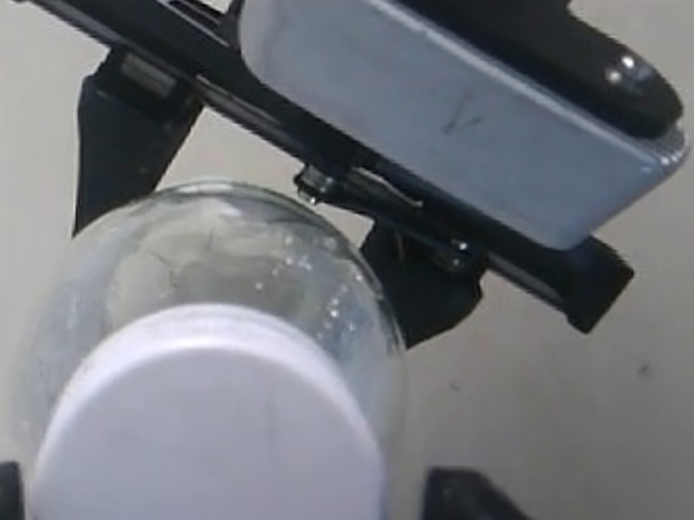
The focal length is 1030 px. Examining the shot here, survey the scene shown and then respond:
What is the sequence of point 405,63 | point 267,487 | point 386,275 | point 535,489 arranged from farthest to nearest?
point 535,489 > point 386,275 > point 405,63 > point 267,487

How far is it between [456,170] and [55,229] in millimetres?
217

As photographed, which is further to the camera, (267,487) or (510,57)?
(510,57)

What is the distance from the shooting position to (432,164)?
0.17 meters

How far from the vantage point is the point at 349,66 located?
16.8 centimetres

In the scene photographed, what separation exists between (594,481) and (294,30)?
208 millimetres

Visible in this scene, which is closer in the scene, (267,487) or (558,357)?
(267,487)

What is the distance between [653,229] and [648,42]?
0.06 m

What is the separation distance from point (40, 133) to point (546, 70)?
0.24 meters

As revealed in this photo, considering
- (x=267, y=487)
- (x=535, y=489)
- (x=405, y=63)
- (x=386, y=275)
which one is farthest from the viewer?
(x=535, y=489)

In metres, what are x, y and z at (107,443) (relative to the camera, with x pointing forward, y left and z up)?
(0.106, 0.025, -0.019)

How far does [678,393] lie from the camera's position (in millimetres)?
327

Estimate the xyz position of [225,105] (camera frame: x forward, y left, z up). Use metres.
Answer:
(0.240, 0.028, 0.036)

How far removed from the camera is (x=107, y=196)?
24.5 centimetres

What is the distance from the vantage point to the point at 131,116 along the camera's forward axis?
241mm

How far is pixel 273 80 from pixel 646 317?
7.66 inches

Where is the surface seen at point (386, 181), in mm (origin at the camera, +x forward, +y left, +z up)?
(234, -9, 18)

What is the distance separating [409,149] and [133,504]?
0.285 feet

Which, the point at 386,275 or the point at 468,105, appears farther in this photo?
the point at 386,275

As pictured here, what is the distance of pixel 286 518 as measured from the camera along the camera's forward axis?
106mm

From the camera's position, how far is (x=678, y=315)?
0.33 m

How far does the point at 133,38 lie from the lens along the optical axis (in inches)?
9.49

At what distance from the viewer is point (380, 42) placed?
6.48 inches
